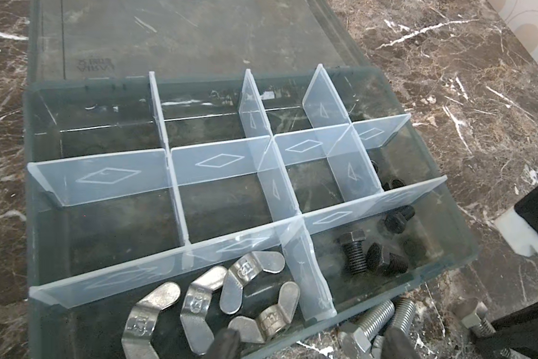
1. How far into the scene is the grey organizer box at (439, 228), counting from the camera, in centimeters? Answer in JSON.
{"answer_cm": 29.8}
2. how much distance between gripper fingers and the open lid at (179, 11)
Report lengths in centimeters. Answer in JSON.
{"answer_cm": 35.9}
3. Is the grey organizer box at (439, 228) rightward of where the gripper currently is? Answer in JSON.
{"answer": true}
